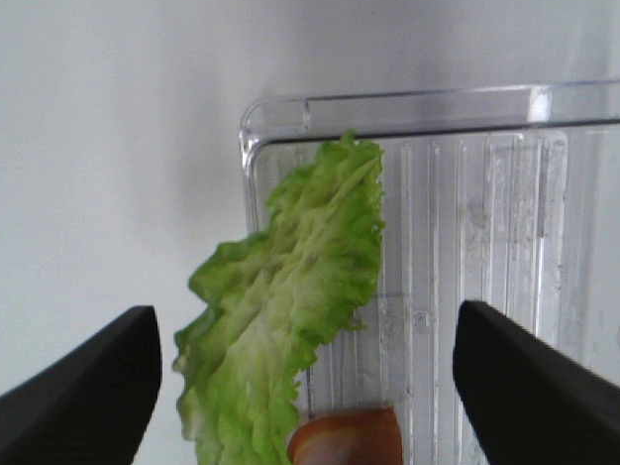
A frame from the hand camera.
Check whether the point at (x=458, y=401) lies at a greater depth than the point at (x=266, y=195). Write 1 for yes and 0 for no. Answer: 1
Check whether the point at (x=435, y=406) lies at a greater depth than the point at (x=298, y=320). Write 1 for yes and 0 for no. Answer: 1
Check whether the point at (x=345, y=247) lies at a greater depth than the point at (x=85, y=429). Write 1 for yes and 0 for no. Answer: 1
